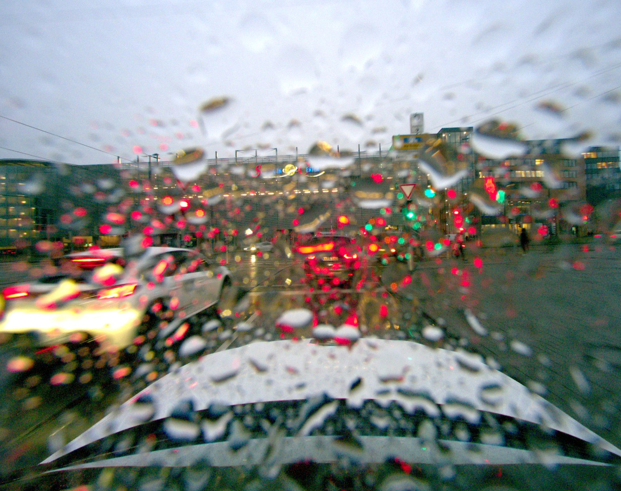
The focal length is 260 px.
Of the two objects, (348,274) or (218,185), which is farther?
(218,185)

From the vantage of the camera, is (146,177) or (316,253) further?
(146,177)

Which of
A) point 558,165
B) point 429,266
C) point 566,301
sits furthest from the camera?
point 558,165

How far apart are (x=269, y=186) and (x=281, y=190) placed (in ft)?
11.1

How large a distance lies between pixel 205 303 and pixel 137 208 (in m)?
80.9

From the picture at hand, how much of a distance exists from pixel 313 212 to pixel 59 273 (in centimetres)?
6416

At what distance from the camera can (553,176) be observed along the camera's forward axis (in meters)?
67.9

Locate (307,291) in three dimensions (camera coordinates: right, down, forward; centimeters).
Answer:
(-5, 136, 793)

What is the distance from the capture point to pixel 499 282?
7.34m

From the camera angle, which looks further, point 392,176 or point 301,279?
point 392,176

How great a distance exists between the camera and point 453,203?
11.4 meters

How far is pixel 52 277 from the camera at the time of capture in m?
3.51

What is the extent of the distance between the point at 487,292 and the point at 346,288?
3.69 metres

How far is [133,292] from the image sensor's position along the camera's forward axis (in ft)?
11.9

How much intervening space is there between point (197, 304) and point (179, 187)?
27.3 ft

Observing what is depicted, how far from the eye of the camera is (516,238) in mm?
17018

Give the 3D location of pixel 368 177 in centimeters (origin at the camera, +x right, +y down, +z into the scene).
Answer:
(276, -317, 1230)

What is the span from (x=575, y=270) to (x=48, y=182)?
107252mm

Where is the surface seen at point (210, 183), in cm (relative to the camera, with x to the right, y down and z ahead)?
(-446, -275, 1210)

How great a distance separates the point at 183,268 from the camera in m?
4.59

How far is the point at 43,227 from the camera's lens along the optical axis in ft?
89.7

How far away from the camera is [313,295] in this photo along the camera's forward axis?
808 cm

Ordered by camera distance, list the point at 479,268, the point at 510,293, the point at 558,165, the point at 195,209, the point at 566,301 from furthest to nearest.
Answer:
the point at 558,165 > the point at 195,209 > the point at 479,268 > the point at 510,293 > the point at 566,301
